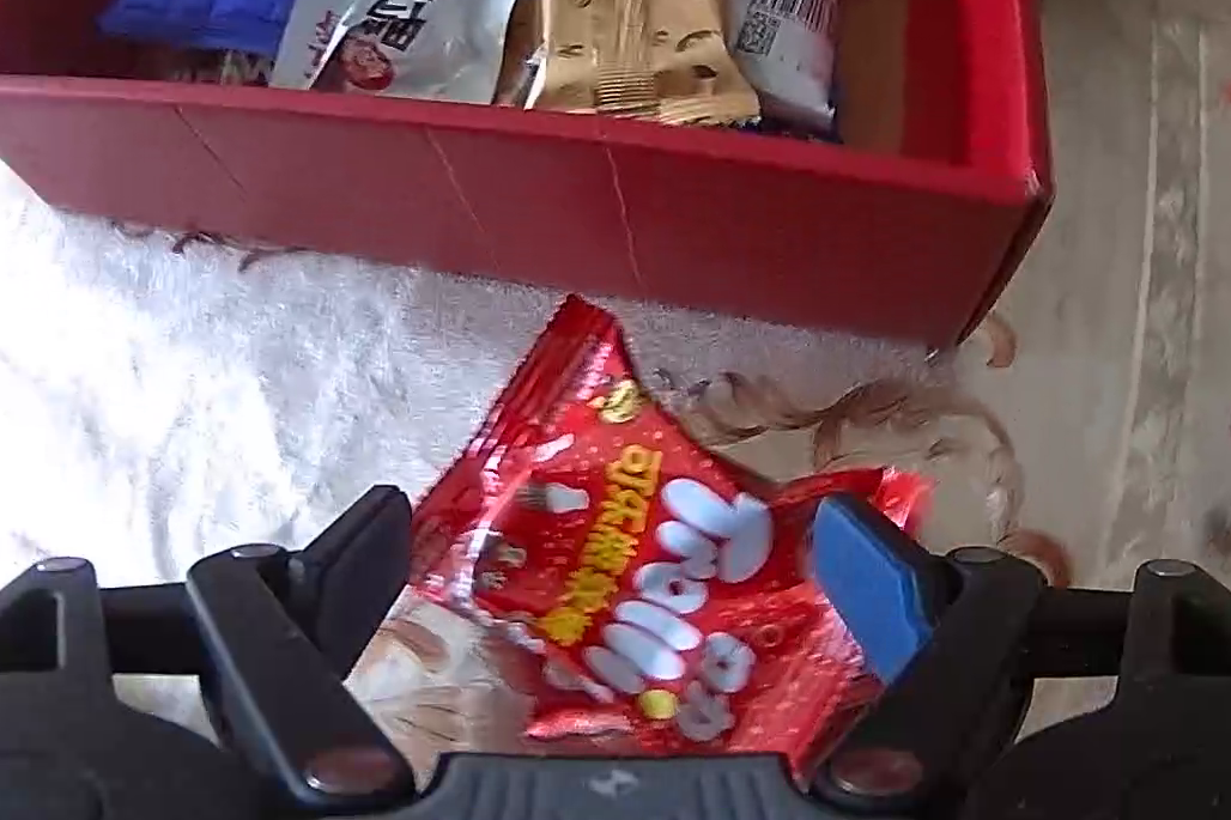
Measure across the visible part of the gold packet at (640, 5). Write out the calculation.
Real size ≈ 4.2 cm
Endpoints: (541, 7), (726, 4)
Apparent size = √((726 - 541)² + (7 - 4)²) = 185 px
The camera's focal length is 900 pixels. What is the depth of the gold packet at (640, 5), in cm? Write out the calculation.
Distance from the camera = focal length · real size / apparent size = 900 · 4.2 / 185 = 20.4 cm
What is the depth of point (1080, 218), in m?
0.21
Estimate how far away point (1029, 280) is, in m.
0.21
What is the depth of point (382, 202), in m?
0.20
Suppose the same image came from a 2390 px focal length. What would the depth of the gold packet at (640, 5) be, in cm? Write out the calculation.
Distance from the camera = focal length · real size / apparent size = 2390 · 4.2 / 185 = 54.3 cm
